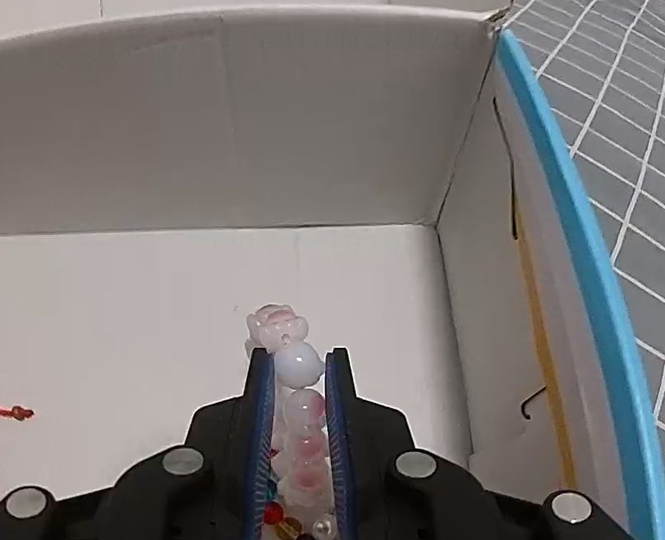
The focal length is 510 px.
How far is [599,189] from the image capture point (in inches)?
10.95

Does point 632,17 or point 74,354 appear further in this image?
point 632,17

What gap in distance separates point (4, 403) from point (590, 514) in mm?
230

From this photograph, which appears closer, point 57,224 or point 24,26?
point 57,224

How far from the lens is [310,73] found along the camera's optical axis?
0.541ft

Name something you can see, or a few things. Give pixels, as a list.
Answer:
- pale pink bead bracelet [296,363]

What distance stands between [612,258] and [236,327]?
0.663ft

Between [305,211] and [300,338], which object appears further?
[305,211]

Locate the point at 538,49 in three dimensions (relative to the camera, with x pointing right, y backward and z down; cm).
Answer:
(17.3, -36.5, -17.9)

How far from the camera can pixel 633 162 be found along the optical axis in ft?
0.97

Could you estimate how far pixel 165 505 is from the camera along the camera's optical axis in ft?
0.22

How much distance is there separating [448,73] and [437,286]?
102 mm

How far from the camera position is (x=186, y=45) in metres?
0.15

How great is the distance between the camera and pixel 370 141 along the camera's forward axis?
196 millimetres

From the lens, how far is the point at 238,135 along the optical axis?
0.19 meters

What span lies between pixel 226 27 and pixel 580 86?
305 mm

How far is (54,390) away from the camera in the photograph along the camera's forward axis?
0.20 metres

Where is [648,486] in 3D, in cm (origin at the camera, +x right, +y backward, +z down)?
(6.5, -8.3, 4.5)
